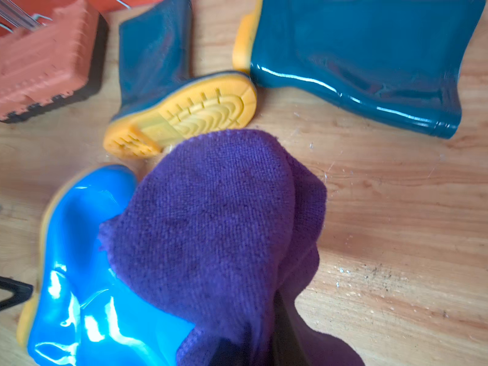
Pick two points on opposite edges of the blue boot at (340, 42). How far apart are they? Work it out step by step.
Real span ≈ 27.1 cm
Opposite edges: (242, 22), (459, 68)
Span in the image = √((459 - 242)² + (68 - 22)²) = 222 px
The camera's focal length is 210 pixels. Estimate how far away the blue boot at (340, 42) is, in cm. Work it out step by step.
Depth = focal length × real span / span in the image = 210 × 27.1 / 222 = 25.6 cm
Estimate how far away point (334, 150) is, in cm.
26.3
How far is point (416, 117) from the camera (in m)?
0.225
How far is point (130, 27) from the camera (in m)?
0.402
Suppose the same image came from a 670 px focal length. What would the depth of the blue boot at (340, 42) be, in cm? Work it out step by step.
Depth = focal length × real span / span in the image = 670 × 27.1 / 222 = 81.8 cm
